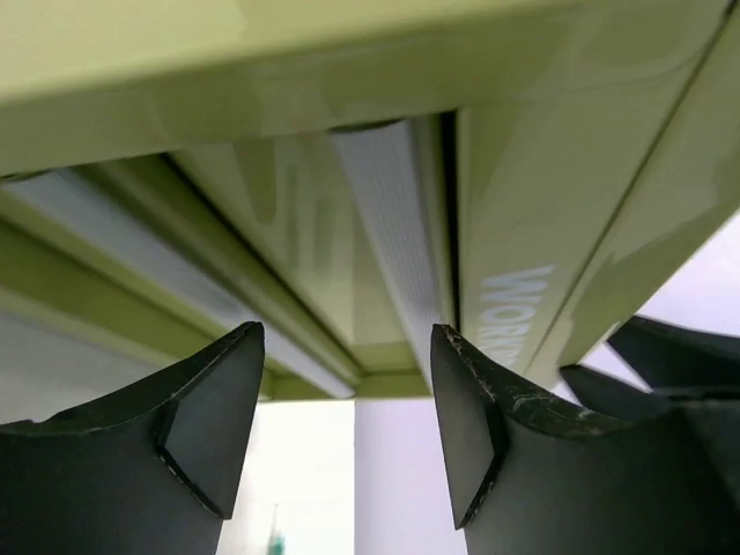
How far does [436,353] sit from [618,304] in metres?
0.056

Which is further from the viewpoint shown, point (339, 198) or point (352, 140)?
point (339, 198)

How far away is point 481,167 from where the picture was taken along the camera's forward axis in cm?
7.4

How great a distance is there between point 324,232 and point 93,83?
0.232ft

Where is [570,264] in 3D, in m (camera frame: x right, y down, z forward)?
(0.050, -0.004, 0.108)

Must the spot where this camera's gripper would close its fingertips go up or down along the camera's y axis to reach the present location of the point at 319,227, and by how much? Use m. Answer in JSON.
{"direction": "up", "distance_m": 0.031}

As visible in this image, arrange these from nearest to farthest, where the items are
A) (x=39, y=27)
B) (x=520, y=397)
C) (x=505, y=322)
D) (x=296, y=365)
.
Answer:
(x=39, y=27) → (x=520, y=397) → (x=505, y=322) → (x=296, y=365)

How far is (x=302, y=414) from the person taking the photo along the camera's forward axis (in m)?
0.419

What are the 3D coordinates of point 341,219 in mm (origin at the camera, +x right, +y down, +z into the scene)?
(-5, -16, 117)

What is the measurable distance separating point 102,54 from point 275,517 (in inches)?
13.82

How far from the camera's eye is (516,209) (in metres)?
0.086

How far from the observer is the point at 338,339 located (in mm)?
229

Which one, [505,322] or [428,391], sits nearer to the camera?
[505,322]

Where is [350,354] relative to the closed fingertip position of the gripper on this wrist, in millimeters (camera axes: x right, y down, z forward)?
(-1, 24, 108)

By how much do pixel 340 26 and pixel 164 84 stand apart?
0.080ft

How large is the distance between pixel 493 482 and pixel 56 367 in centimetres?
16.0

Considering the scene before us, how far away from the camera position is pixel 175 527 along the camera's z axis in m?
0.081

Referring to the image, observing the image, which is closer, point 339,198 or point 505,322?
point 339,198

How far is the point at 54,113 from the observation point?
6.4cm

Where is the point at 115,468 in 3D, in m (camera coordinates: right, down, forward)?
(-0.033, 0.025, 0.061)

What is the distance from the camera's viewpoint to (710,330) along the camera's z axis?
0.610m

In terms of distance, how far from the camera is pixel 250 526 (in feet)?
0.990

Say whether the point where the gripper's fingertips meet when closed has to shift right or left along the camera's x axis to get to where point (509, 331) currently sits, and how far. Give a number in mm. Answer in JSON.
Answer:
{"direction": "right", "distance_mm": 57}

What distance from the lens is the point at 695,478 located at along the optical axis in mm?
35

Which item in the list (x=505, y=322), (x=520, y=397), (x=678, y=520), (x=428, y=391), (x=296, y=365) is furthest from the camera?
(x=428, y=391)

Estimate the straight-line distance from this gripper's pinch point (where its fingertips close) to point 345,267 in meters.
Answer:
0.022

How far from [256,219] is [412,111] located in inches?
2.63
